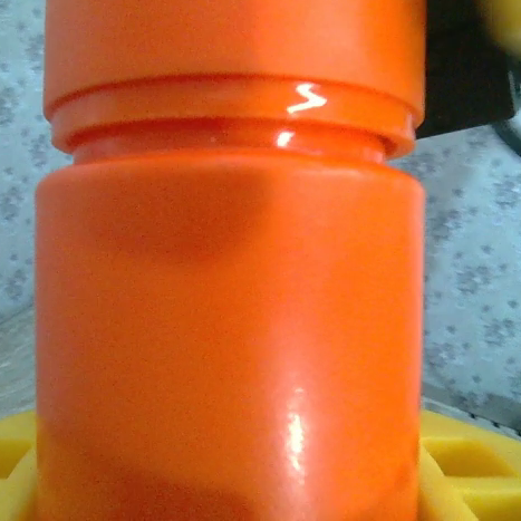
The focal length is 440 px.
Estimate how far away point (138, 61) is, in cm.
5.1
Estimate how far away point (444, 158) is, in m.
0.56
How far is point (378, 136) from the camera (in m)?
0.06
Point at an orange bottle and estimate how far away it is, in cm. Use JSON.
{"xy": [231, 230], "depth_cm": 4.8}
